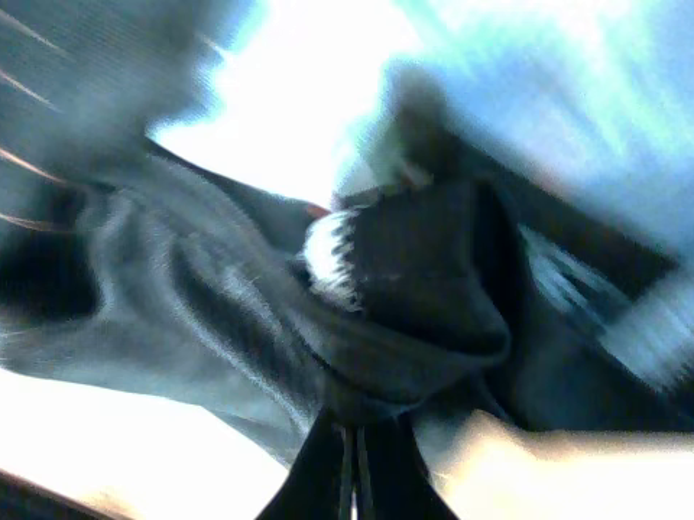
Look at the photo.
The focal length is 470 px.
<question>How far does the camera sit from the point at (265, 473)?
Options: 19.7 inches | 34.3 inches | 11.3 inches | 6.5 inches</question>
<answer>6.5 inches</answer>
<question>I'd like the distance from the camera to the point at (580, 210).
Options: 7.2 inches | 13.5 inches | 2.1 inches | 3.9 inches</question>
<answer>3.9 inches</answer>
<question>In this picture, how far from the camera is the point at (310, 296)?
Options: 2.8 inches | 5.6 inches | 4.0 inches</question>
<answer>4.0 inches</answer>
<question>Which is the more distant of the point at (597, 265) and the point at (340, 426)?
Options: the point at (597, 265) | the point at (340, 426)</question>
<answer>the point at (597, 265)</answer>
<question>Let me know whether the point at (18, 356) is farther from the camera than 8 inches.
Options: Yes | No</question>
<answer>No</answer>
<question>Please tell me the depth of the point at (32, 434) as seen from the camera.
Options: 19.5 inches | 11.6 inches | 6.9 inches</question>
<answer>6.9 inches</answer>
